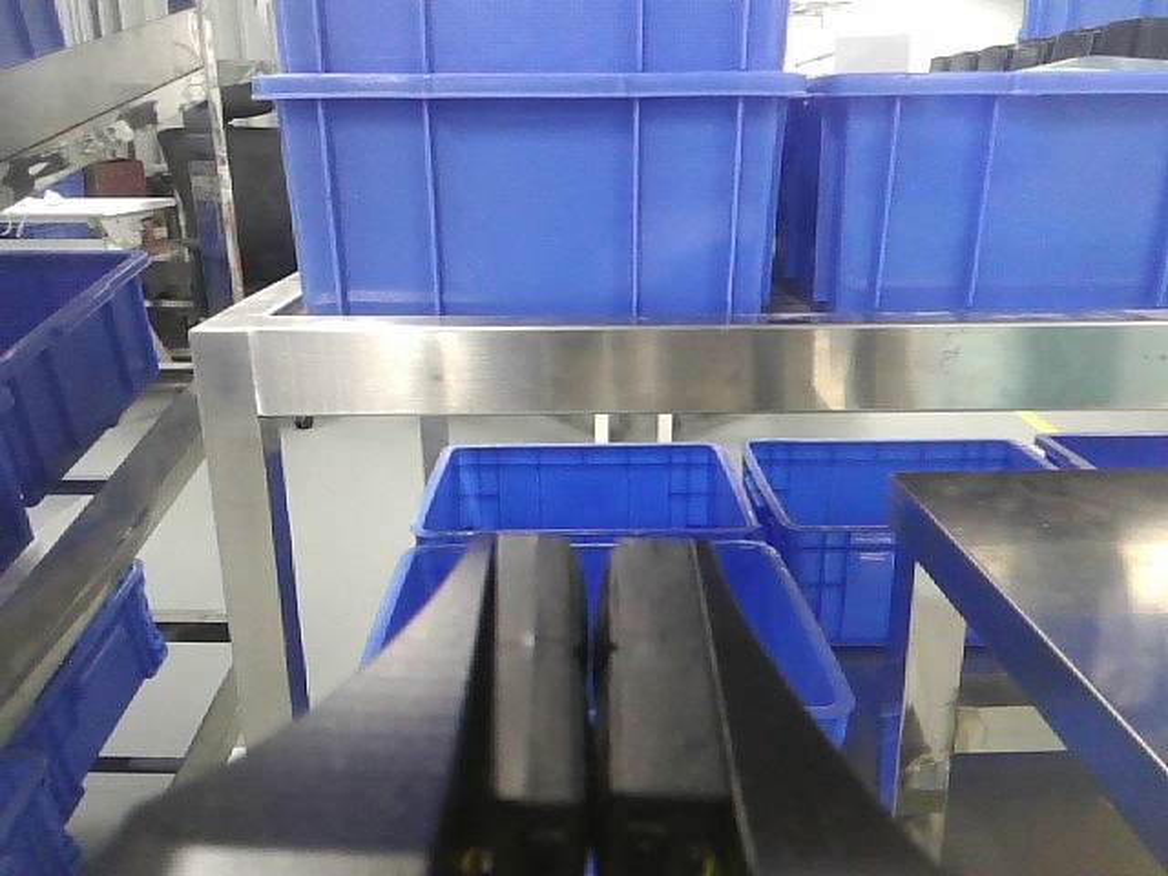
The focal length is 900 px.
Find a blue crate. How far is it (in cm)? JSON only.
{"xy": [570, 196], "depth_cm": 60.5}
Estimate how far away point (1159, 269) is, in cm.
65.3
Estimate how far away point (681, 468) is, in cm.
138.5
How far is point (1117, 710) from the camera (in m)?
0.37
